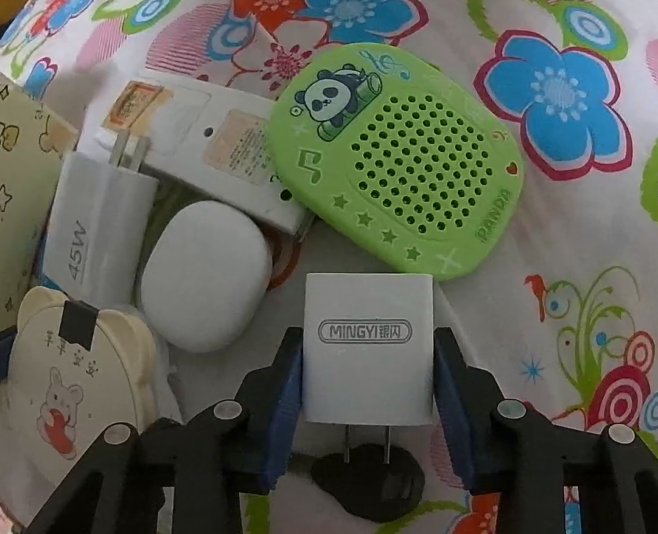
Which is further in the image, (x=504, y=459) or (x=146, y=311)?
(x=146, y=311)

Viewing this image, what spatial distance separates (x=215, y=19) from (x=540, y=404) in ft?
0.83

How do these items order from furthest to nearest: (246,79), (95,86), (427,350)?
1. (95,86)
2. (246,79)
3. (427,350)

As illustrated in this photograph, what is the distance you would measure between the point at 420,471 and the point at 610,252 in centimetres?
11.2

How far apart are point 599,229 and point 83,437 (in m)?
0.21

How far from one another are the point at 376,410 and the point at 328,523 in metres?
0.06

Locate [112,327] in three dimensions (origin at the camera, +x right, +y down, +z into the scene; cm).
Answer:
(-7.1, 2.0, 10.7)

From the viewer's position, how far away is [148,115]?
0.474 ft

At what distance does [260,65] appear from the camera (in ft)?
0.54

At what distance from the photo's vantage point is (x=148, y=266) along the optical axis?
133mm

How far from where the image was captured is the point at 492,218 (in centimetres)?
12.2

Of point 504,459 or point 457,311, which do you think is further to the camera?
point 457,311

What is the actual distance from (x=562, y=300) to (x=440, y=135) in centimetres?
7.6

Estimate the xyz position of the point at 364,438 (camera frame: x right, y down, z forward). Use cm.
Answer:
(1.1, 6.1, 12.4)

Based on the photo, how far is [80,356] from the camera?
0.346 feet

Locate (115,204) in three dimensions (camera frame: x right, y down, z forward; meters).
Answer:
(-0.082, -0.022, 0.124)

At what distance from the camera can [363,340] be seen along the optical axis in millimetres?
106

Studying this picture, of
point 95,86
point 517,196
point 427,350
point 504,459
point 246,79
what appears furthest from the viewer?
point 95,86

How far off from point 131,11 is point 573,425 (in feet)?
1.17

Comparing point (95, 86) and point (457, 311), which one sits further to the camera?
point (95, 86)

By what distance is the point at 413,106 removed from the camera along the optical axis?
0.12 m

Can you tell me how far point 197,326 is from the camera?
126mm

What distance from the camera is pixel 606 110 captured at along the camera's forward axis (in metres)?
0.13
